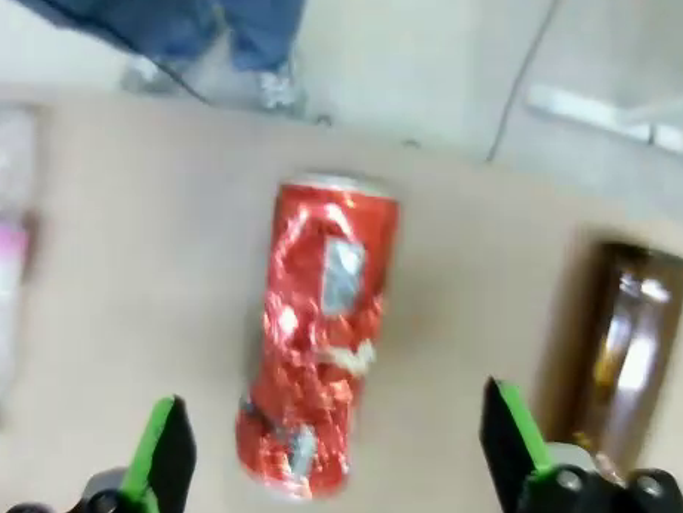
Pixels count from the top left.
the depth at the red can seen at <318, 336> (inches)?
About 7.8 in.
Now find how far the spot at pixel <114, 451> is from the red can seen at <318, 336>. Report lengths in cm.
Just about 13.2 cm.
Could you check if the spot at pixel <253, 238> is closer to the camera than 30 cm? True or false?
True.
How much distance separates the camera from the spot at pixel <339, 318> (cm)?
The depth is 19.7 cm.
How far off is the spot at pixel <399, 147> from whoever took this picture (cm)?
It's roughly 23.9 cm from the lens.
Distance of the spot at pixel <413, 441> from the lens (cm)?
Roughly 24.7 cm from the viewpoint.
